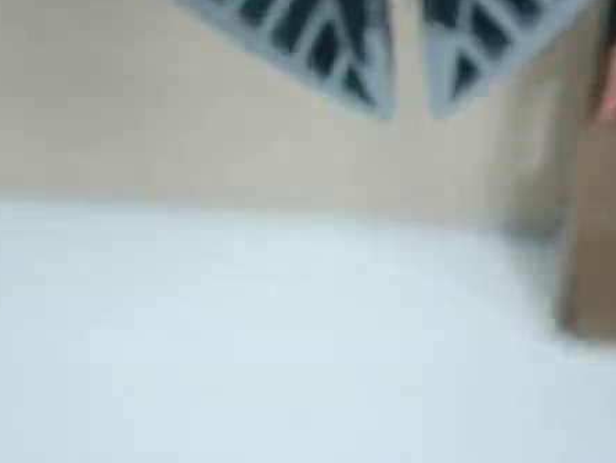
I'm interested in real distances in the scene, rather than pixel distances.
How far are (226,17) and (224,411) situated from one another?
0.384 m

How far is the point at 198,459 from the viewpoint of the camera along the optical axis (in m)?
0.428

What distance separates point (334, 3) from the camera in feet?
0.362

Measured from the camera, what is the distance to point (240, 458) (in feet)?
1.405

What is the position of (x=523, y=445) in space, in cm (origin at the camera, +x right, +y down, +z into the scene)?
(14.3, 14.1, 42.7)

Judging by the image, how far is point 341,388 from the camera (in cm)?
45.9

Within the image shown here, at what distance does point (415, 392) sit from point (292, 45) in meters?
0.379

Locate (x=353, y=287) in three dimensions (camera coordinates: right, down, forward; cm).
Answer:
(3.7, 4.6, 51.7)

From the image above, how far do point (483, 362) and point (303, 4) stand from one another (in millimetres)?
402

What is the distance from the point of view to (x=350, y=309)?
503 mm

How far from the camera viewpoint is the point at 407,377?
0.463m

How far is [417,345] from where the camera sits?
0.479 m

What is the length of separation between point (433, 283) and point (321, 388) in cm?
13.1

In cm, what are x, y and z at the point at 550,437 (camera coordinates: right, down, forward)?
(16.1, 13.7, 43.0)

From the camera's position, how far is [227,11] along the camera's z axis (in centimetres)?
10.4

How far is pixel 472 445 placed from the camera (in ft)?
1.405
